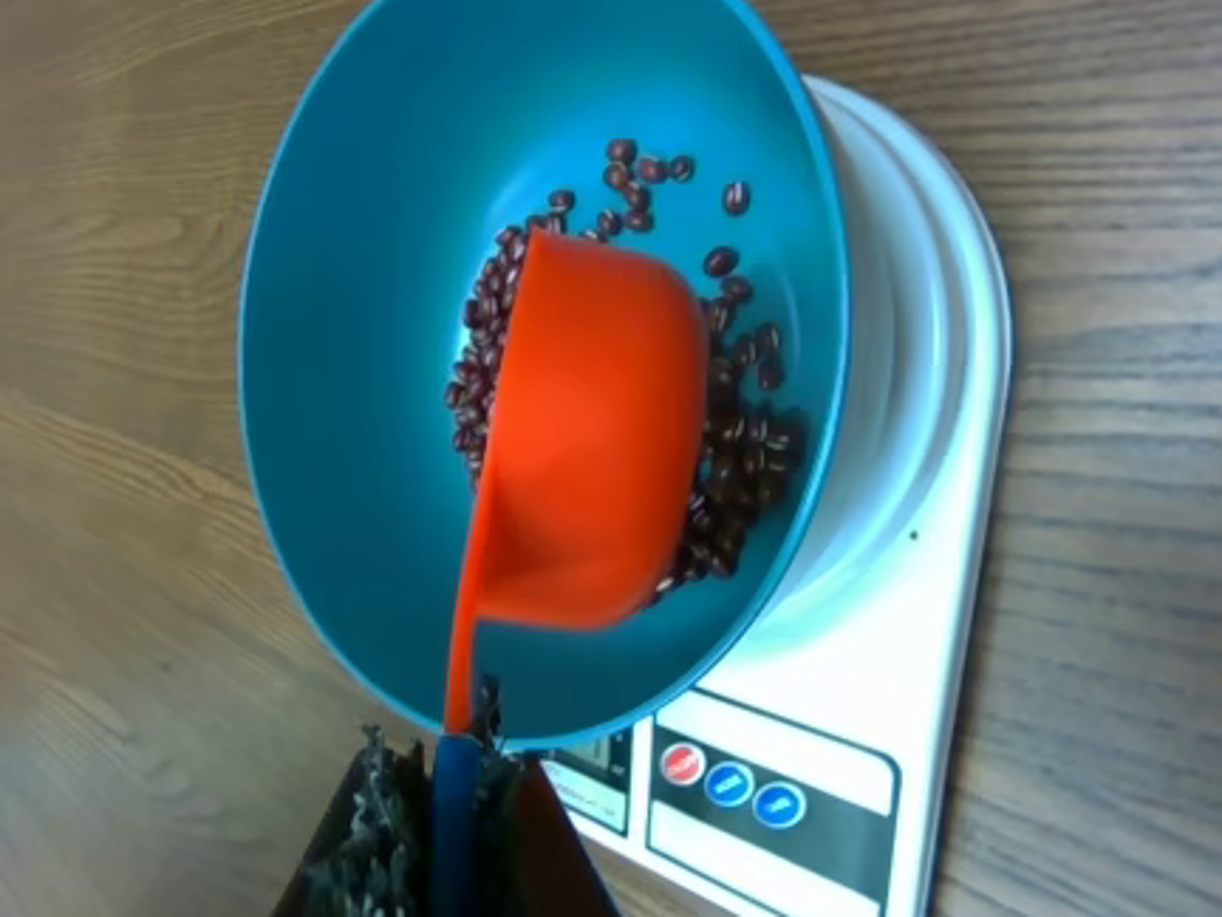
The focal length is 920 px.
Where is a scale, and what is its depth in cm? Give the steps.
Location: (762, 791)
Edge pixels: (713, 901), (981, 210)
Apparent size = √((981 − 713)² + (901 − 210)²) = 741 px
True size ≈ 18.9 cm
Distance = focal length × true size ÷ apparent size = 920 × 18.9 ÷ 741 = 23.5 cm
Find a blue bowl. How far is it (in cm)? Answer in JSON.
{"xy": [519, 58], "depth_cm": 22.1}
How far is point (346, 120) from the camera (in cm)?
23.1
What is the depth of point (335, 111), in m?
0.227
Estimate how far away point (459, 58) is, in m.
0.221
